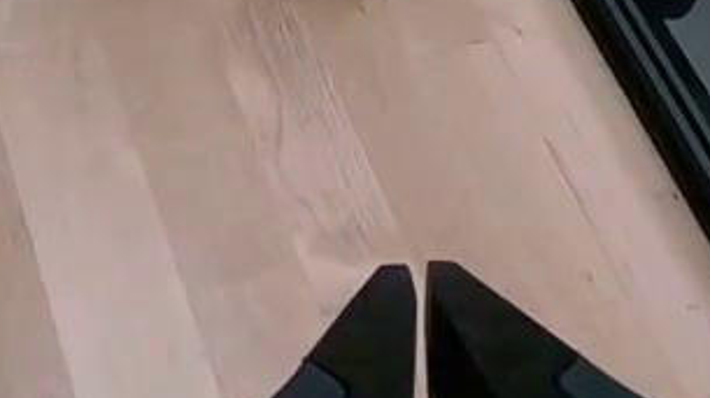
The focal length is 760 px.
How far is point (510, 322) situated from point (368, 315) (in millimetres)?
16

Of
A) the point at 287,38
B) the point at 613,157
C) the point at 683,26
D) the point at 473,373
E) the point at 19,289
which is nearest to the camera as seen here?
the point at 473,373

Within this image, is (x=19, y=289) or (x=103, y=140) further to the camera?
(x=103, y=140)

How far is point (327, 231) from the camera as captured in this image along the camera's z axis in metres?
0.312

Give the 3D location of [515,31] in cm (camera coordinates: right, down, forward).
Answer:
(8.4, -8.8, 39.3)

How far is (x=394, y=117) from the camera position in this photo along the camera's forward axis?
0.346m

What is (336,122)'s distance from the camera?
0.335 m

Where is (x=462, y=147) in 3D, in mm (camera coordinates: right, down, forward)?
(49, -24, 351)

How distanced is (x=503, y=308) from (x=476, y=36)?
0.311 m

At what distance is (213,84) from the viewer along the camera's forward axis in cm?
32.1

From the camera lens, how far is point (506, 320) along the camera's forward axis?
0.087m

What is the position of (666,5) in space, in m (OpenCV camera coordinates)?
(0.718, -0.446, 1.731)

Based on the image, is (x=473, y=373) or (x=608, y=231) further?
(x=608, y=231)

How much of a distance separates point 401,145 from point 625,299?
123mm

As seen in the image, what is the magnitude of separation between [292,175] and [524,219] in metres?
0.109

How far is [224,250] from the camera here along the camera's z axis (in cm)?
29.4

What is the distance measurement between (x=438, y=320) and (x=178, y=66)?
0.839 feet

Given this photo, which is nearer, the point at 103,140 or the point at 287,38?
the point at 103,140

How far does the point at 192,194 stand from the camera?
29.9 centimetres

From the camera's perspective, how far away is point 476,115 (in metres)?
0.362

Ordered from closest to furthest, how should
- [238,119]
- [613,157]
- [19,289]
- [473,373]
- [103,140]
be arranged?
[473,373] → [19,289] → [103,140] → [238,119] → [613,157]

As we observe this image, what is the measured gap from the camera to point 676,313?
0.352 m

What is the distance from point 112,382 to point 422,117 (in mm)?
177
